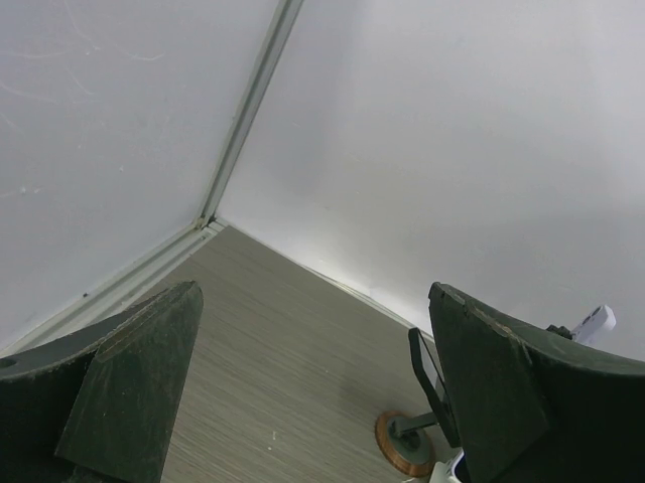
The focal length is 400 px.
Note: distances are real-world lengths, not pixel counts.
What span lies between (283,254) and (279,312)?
0.696 feet

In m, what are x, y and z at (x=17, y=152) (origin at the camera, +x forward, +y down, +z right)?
(0.317, -0.074, -0.248)

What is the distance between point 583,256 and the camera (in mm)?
699

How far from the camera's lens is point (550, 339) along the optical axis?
0.091m

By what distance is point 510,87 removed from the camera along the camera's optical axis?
0.621 m

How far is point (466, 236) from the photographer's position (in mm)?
733

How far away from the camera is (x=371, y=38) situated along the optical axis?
2.091 feet

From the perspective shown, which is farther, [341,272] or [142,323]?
[341,272]

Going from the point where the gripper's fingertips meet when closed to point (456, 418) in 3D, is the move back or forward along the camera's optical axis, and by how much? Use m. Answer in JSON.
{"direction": "back", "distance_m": 0.025}

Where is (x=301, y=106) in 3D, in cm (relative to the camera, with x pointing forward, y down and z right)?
(70.4, -24.6, -3.8)

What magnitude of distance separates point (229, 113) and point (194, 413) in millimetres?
474

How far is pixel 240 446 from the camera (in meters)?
0.430

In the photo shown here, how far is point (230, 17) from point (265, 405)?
500 mm

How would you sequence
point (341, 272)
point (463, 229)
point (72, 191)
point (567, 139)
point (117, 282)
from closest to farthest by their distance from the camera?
point (72, 191)
point (117, 282)
point (567, 139)
point (463, 229)
point (341, 272)

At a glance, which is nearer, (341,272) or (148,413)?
(148,413)

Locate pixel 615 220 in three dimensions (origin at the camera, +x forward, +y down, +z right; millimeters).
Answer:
(665, -39, 496)

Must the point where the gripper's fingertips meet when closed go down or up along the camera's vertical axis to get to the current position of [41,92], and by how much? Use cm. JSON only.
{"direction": "up", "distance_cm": 13.9}

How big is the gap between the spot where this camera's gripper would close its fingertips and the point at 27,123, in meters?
0.307

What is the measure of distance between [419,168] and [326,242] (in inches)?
9.14

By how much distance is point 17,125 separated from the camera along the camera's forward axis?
30.5 cm

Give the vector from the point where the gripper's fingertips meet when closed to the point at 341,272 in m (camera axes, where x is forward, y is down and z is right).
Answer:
(0.670, 0.041, 0.040)

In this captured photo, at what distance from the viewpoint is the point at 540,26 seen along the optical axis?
0.582 metres

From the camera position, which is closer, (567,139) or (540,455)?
(540,455)

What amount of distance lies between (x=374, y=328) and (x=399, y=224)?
0.200 m

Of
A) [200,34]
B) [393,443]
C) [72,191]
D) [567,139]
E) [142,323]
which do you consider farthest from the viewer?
[567,139]

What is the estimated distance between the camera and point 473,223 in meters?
0.720

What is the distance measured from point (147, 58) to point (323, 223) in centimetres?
44.8
